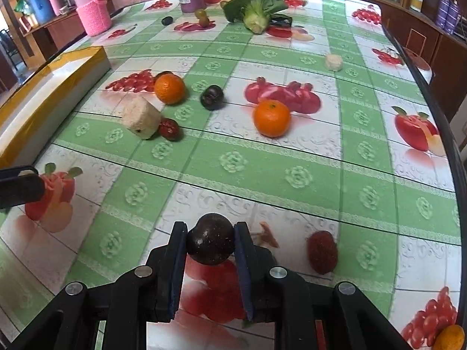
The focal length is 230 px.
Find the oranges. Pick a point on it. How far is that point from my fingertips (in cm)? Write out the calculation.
Where the fingertips would meet: at (208, 232), depth ~ 12.9 cm
Oranges: at (272, 117), depth ~ 18.8 cm
Forward = object depth - fingertip depth = 18.8 - 12.9 = 5.9 cm
Right of the fingertips ~ 5.4 cm
Down from the fingertips ~ -8.0 cm
Total distance = sqrt(forward**2 + right**2 + down**2) = sqrt(5.9**2 + 5.4**2 + (-8.0)**2) = 11.3 cm
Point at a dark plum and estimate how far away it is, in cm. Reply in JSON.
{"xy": [210, 238], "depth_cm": 11.0}
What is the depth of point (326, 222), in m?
0.152
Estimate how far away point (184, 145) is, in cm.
21.4
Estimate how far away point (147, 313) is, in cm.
6.5
